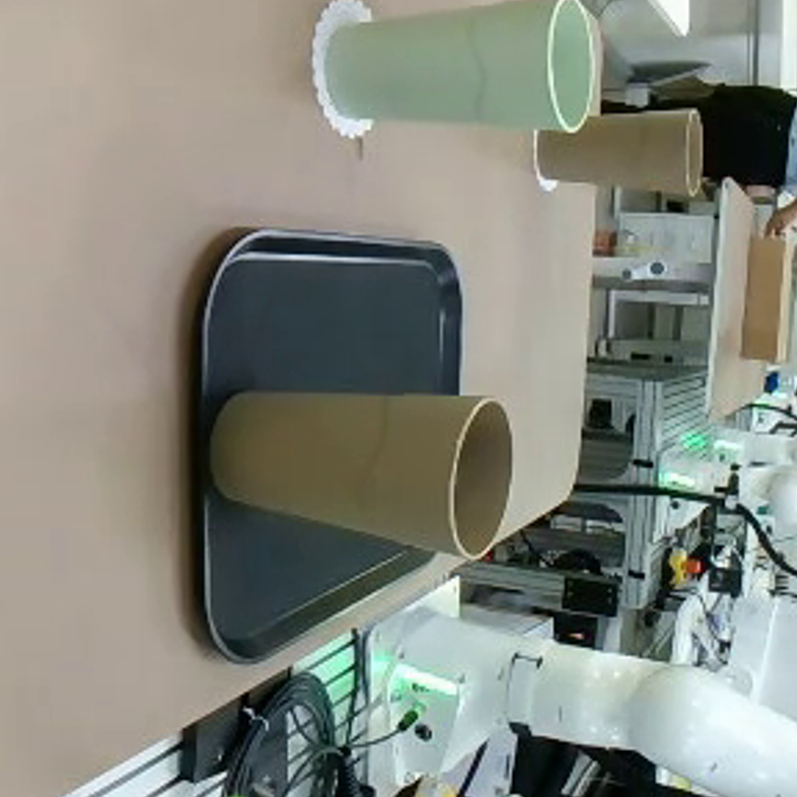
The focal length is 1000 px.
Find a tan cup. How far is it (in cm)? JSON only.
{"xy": [397, 469], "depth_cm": 50.1}
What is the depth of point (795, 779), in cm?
96.3
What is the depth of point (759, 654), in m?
2.611
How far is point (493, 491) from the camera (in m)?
0.567
